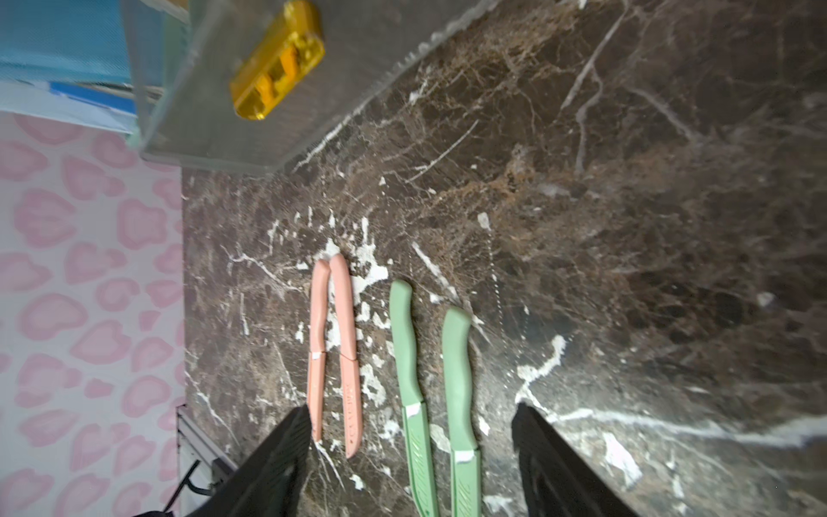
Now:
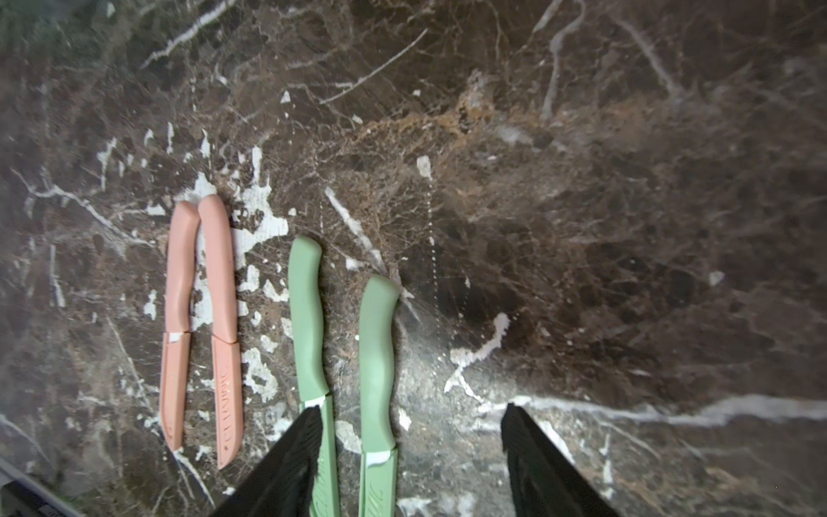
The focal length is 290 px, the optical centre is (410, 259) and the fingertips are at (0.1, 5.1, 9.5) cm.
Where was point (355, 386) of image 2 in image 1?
[443, 396]
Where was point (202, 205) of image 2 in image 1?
[331, 261]
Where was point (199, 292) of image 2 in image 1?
[330, 322]
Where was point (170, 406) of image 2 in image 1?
[313, 407]
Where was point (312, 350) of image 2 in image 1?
[409, 366]
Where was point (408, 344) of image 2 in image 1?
[482, 361]
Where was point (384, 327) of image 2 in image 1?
[461, 348]
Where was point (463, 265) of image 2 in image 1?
[521, 296]
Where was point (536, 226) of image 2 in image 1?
[580, 261]
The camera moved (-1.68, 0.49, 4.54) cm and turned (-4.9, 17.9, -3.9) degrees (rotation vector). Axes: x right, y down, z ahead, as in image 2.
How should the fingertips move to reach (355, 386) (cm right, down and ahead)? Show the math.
Same point in image 1: (443, 396)
Lens distortion: small, but non-square pixels can throw off triangulation
Estimated depth ~ 16.4 cm
Right of the camera ~ -3.1 cm
Down from the camera ~ 6.7 cm
Offset = (right, down, depth) - fingertips = (-3.1, 6.7, 16.4) - (0.1, 5.1, 9.5) = (-3.2, 1.6, 6.9) cm
Between the fingers? no
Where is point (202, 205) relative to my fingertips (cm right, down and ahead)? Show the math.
Same point in image 1: (331, 261)
Lens distortion: small, but non-square pixels can throw off triangulation
Estimated depth ~ 18.2 cm
Right of the camera ~ -13.1 cm
Down from the camera ~ -3.2 cm
Offset = (right, down, depth) - fingertips = (-13.1, -3.2, 18.2) - (0.1, 5.1, 9.5) = (-13.2, -8.3, 8.7) cm
Between the fingers? no
